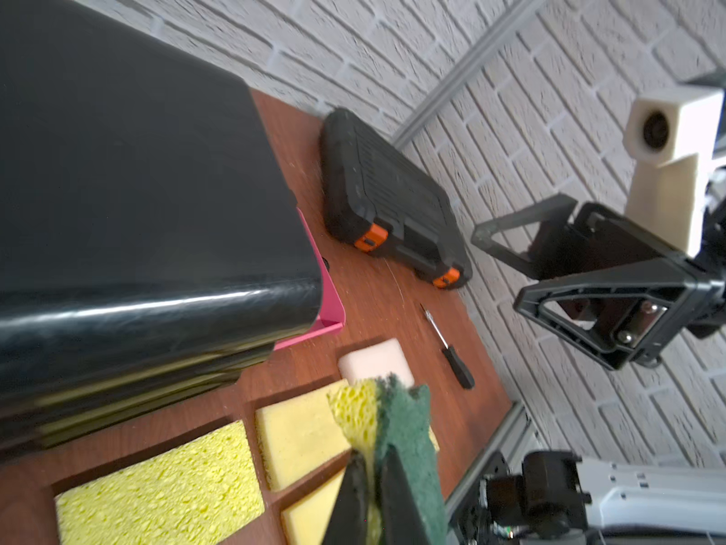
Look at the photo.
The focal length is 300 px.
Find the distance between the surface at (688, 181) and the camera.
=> 16.5 centimeters
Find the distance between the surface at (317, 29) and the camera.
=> 56.1 centimeters
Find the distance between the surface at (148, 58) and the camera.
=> 17.7 centimeters
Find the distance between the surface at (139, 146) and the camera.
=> 15.2 centimeters
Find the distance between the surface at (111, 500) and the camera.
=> 20.5 centimeters
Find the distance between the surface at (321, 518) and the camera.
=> 27.9 centimeters
